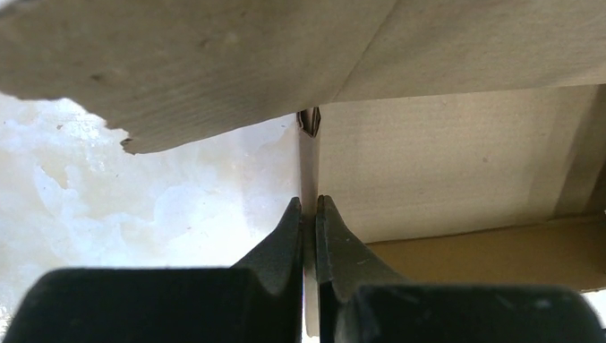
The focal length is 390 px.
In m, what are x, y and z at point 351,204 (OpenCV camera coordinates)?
(0.023, 0.016, 0.185)

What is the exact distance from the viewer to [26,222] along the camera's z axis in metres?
0.17

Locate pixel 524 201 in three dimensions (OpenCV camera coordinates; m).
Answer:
(0.114, 0.015, 0.196)

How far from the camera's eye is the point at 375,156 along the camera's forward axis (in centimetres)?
17.4

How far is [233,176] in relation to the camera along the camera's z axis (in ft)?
0.57

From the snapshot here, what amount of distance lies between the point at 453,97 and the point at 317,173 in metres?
0.07

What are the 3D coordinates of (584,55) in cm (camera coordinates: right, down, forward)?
(9.0, -3.7, 11.8)

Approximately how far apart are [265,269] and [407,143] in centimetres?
11.0

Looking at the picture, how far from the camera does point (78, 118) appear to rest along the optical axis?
0.501 ft

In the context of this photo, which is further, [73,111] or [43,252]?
[43,252]

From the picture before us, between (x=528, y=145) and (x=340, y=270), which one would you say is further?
(x=528, y=145)

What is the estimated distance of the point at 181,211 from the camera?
180mm

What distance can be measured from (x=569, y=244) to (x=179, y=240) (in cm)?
19.6

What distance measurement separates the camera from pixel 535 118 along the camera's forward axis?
0.17 meters

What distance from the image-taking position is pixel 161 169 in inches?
6.62

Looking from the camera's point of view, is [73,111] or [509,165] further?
[509,165]

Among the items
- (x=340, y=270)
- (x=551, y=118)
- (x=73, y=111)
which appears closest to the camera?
(x=340, y=270)

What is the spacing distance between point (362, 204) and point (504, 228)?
0.08m

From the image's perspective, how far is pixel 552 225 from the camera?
20.3 centimetres

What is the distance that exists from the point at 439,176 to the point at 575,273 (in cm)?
8.0

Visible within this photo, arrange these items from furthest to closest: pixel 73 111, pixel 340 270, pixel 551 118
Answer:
pixel 551 118
pixel 73 111
pixel 340 270

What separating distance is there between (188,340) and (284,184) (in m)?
0.15

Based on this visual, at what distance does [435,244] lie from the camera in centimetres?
19.8
